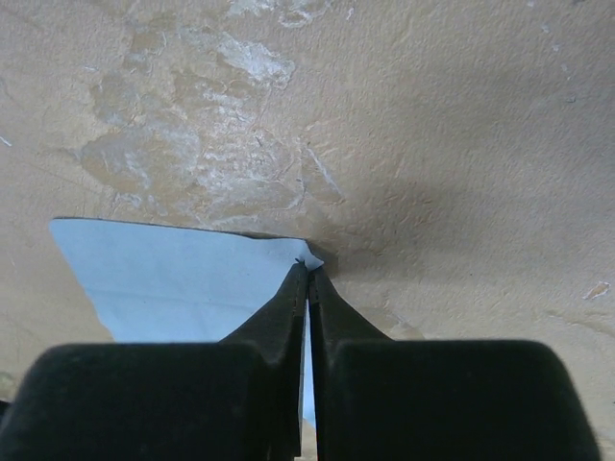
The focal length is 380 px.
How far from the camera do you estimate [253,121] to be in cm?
11.7

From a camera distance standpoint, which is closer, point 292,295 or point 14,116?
point 292,295

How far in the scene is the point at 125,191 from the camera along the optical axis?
5.72 inches

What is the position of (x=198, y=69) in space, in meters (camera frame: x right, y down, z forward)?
(-0.034, -0.049, 0.110)

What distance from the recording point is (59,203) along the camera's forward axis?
6.17 inches

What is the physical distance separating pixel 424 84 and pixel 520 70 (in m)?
0.023

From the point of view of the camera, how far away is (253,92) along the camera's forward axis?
0.363ft

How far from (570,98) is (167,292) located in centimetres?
17.2

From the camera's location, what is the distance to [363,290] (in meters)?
0.153

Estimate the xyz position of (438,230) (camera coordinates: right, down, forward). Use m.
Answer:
(0.042, -0.002, 0.127)

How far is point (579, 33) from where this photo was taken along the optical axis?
86 millimetres

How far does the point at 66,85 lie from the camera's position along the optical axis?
0.122 metres

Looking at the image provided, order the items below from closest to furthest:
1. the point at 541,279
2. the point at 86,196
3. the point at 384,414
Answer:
the point at 384,414 → the point at 541,279 → the point at 86,196

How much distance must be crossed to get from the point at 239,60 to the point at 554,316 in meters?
0.142

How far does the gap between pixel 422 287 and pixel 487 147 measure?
60 millimetres

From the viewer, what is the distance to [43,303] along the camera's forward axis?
21.1cm

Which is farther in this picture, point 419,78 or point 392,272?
point 392,272

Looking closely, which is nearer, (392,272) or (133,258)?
(392,272)

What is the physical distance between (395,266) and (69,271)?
0.520ft

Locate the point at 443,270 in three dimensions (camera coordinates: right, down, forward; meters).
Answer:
(0.047, 0.013, 0.138)

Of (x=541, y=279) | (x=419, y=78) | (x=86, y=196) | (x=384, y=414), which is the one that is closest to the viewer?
(x=384, y=414)

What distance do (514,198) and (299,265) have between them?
0.077 metres

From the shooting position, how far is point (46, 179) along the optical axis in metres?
0.150
